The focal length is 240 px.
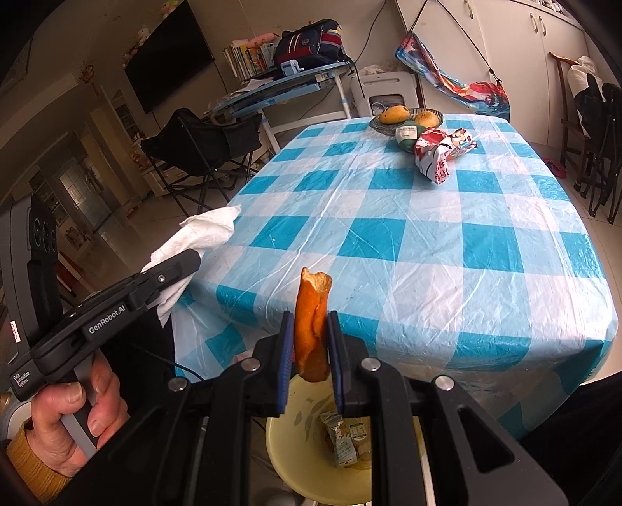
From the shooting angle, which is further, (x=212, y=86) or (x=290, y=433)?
(x=212, y=86)

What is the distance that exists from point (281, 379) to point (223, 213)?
141mm

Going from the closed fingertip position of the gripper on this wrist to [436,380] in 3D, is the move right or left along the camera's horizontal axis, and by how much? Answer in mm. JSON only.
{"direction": "right", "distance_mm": 40}

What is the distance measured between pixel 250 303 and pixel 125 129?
364.5cm

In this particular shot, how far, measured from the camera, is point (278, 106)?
4.705ft

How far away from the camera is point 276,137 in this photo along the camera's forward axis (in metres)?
1.59

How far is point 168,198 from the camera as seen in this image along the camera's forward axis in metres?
2.24

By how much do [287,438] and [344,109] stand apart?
1451mm

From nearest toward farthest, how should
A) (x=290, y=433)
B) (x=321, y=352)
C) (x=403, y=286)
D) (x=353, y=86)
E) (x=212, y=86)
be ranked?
1. (x=321, y=352)
2. (x=403, y=286)
3. (x=290, y=433)
4. (x=353, y=86)
5. (x=212, y=86)

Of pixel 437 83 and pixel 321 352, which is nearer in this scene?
pixel 321 352

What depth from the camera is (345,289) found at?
18.0 centimetres

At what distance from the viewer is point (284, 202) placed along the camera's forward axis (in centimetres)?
30.9

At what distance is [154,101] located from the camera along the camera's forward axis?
5.281 ft

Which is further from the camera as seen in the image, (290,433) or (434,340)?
(290,433)

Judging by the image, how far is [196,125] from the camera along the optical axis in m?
0.82

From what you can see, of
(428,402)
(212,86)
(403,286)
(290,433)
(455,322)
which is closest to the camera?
(428,402)

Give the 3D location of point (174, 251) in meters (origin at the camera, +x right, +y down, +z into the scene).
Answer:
(-0.102, -0.007, 0.160)

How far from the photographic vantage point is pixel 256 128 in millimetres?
1115

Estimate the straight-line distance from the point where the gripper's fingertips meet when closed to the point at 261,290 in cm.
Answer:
9.1

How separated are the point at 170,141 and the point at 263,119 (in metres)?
0.73

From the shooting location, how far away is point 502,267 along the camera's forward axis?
0.459 ft

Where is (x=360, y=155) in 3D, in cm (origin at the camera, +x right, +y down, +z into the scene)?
(7.9, -16.7, 34.5)

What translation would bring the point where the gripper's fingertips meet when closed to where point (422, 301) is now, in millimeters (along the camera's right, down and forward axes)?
(75, -9, 21)

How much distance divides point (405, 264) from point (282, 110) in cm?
168.9

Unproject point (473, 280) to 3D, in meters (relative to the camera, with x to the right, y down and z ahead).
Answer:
(0.118, 0.014, 0.144)

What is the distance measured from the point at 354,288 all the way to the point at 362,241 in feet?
0.18

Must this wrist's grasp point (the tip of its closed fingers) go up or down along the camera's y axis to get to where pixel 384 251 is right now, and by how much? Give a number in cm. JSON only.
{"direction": "up", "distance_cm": 4.5}
